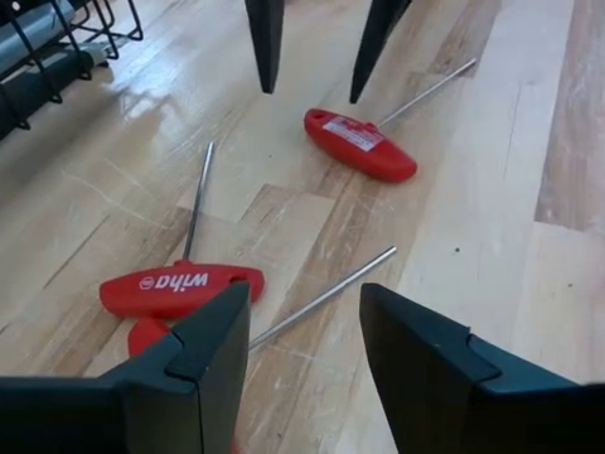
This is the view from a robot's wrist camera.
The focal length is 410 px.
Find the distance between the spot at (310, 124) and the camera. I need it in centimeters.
I'd estimate 24.3 cm.
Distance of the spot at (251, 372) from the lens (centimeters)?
Close to 16.6 cm.
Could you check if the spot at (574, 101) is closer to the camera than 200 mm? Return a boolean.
false
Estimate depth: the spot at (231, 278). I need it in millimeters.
Depth: 181 mm.
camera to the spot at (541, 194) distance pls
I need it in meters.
Looks like 0.206 m.
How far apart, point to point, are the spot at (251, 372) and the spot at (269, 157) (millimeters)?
It's about 133 mm.
